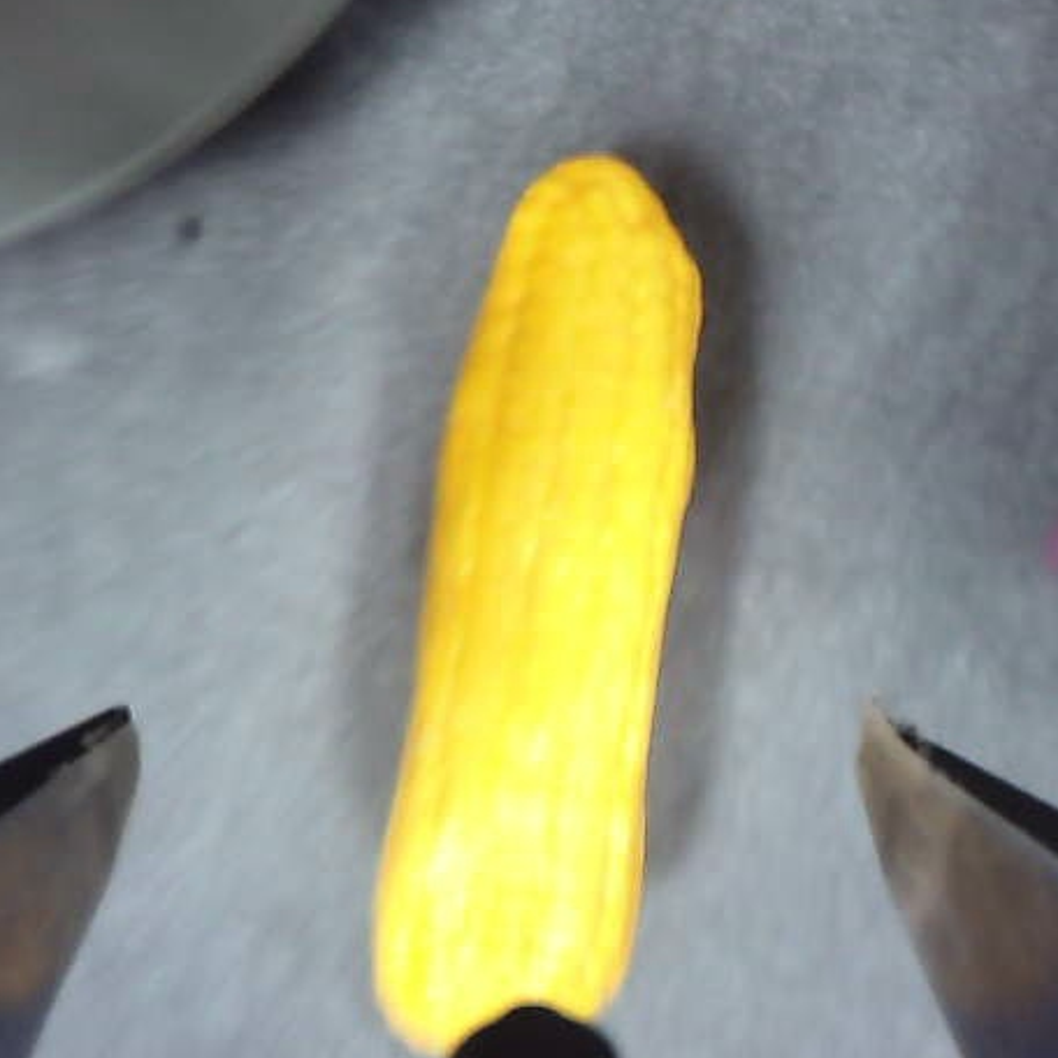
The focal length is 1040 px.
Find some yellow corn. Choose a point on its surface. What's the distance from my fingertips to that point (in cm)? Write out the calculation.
Where the fingertips would meet: pixel (528, 785), depth: about 12.3 cm
Yellow corn: pixel (513, 852), depth: about 14.9 cm
Forward = object depth - fingertip depth = 14.9 - 12.3 = 2.6 cm
Right of the fingertips: about -0.2 cm
Down from the fingertips: about 1.6 cm
Distance = sqrt(forward^2 + right^2 + down^2) = sqrt(2.6^2 + (-0.2)^2 + 1.6^2) = 3.1 cm
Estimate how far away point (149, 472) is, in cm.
19.0
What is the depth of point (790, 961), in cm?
18.4
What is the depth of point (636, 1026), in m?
0.19
